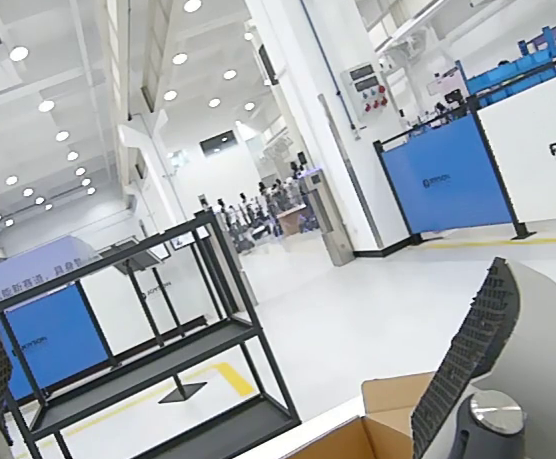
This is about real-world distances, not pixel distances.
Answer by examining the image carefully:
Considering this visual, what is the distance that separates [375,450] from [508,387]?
0.572 meters

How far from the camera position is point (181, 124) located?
6.102 meters

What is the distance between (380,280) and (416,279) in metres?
0.415

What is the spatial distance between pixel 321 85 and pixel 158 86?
7.978ft

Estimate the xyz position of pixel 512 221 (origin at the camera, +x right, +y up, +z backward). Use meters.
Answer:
(1.764, 0.036, -3.810)

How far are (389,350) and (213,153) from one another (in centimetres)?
377.6

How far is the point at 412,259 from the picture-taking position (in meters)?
4.205

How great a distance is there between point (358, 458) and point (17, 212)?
619.4 cm

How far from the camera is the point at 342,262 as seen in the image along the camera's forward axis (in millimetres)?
5032

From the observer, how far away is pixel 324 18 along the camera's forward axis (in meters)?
4.037

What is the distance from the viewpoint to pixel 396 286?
3.652 m

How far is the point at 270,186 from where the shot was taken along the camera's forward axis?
5.735 m

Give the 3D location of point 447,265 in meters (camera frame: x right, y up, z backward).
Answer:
(1.229, -0.294, -3.671)

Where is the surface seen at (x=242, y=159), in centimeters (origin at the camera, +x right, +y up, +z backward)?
(-46.5, 77.8, -578.4)

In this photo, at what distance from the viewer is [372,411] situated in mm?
609

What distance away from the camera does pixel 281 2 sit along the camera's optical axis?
3.940m

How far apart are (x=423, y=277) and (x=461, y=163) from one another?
1.064 metres

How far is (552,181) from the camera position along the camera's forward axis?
3.465 metres
